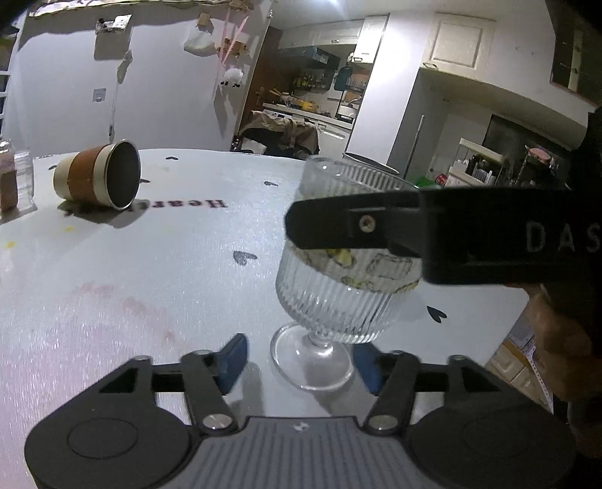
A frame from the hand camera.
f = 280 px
Q1. At which pixel can you see a white table, and how far away, in centimeters?
A1. (151, 271), 21 cm

Q2. Let me know the depth of pixel (281, 46). In centimeters, please.
A2. It's roughly 257 cm from the lens.

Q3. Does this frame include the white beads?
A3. no

Q4. Locate the brown-banded cup with one point.
A4. (100, 180)

